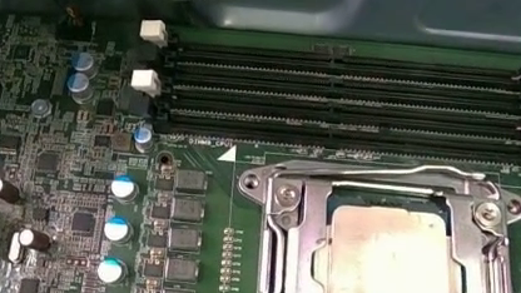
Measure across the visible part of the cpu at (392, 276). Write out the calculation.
Physical span: about 4.6 cm
Opposite edges: (313, 274), (450, 278)
Apparent span = sqrt((450 - 313)^2 + (278 - 274)^2) = 137 px
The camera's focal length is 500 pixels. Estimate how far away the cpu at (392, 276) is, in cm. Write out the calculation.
Depth = focal length * physical span / apparent span = 500 * 4.6 / 137 = 16.8 cm
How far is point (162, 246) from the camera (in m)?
0.17
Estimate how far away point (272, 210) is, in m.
0.17
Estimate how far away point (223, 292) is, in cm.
17.1
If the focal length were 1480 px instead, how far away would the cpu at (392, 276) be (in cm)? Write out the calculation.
Depth = focal length * physical span / apparent span = 1480 * 4.6 / 137 = 49.7 cm
